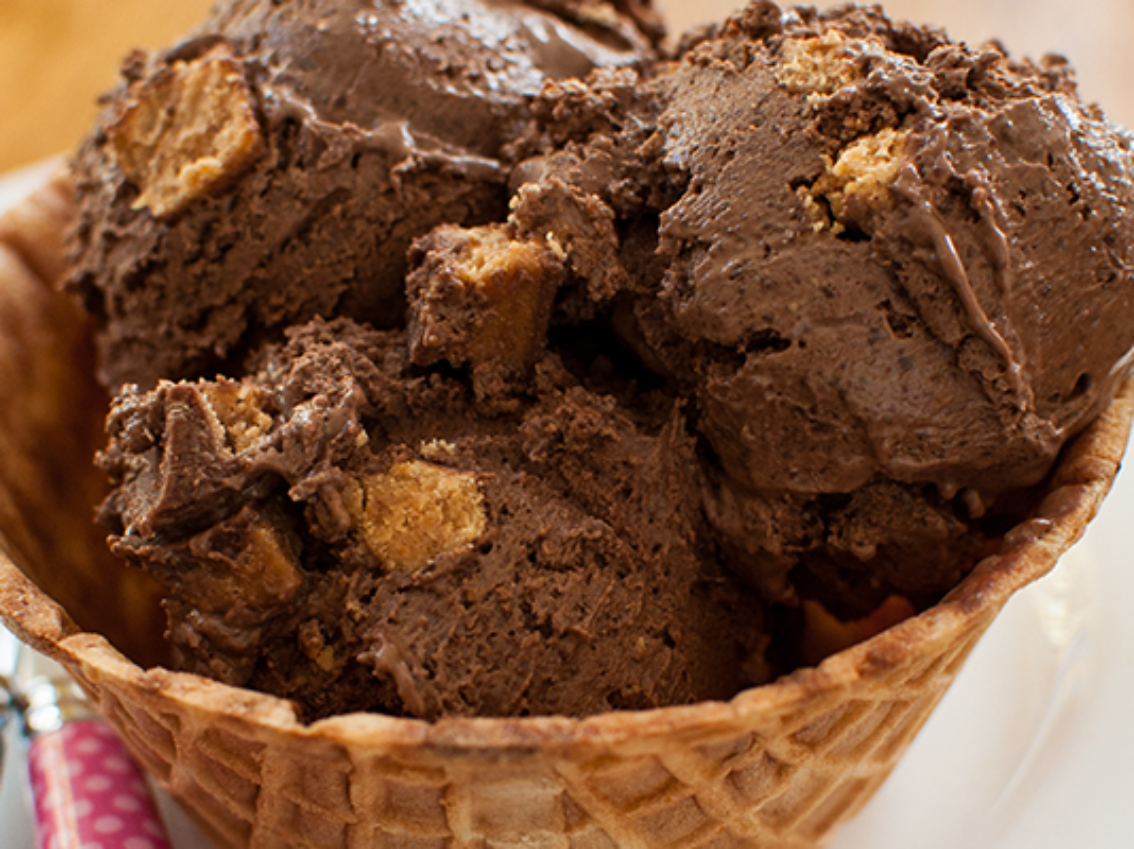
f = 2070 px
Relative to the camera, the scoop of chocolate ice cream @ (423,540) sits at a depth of 18 centimeters.
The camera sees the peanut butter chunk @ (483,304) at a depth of 18 centimeters.
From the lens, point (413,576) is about 18 centimeters away.
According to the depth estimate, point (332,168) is 20 centimeters from the camera.
